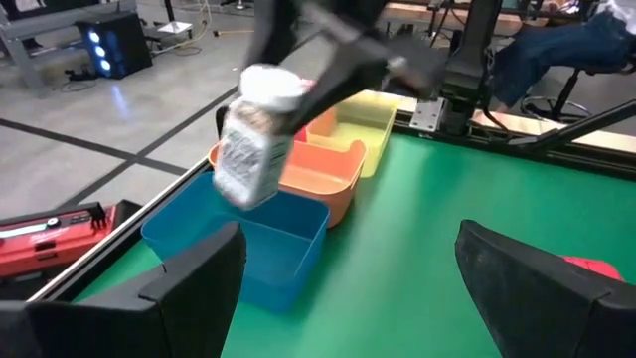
Q1. Would the hand remain short of the white-capped spice jar at column 250, row 140 following a 30 cm forward move along its axis?
A1. No

Q2. Looking through the gripper camera, what's the vertical distance between the gripper's aim line and the white-capped spice jar at column 250, row 140 in centimeters? Positive means up.
A2. 0.3

Q3. Left or right: where is the blue bin at column 239, row 239 relative to the jaws?
A3. left

Q4. In this picture, the white-capped spice jar at column 250, row 140 is left of the gripper or right?
A4. left

